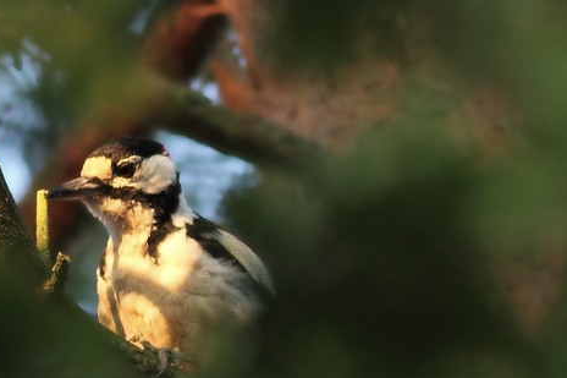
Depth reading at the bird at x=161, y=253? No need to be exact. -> ~89 centimeters.
